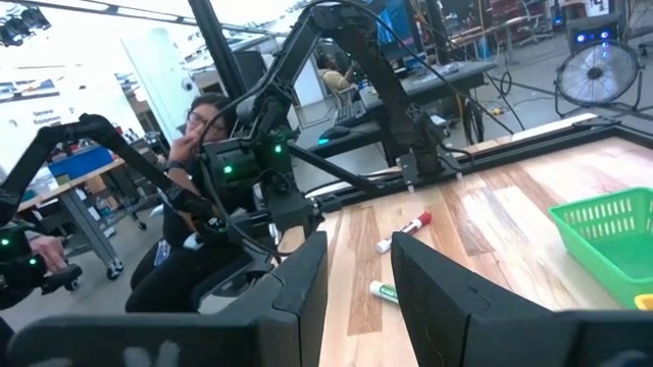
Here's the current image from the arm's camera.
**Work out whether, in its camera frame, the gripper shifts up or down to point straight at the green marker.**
down

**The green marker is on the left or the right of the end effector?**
right

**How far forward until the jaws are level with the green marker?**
approximately 28 cm

